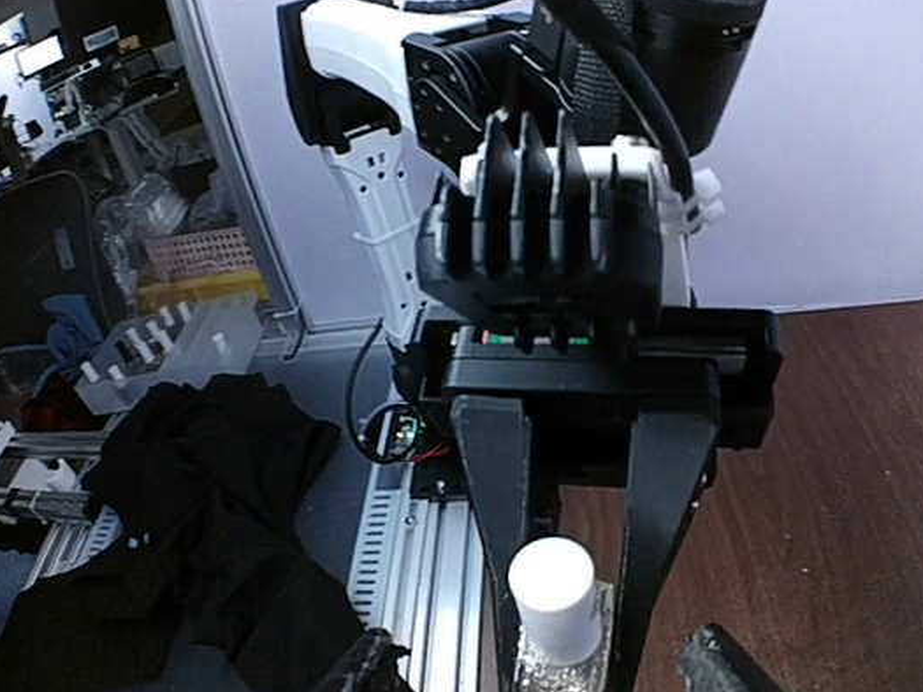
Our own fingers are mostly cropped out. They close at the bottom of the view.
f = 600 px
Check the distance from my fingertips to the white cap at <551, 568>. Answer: About 0.7 in from the white cap at <551, 568>.
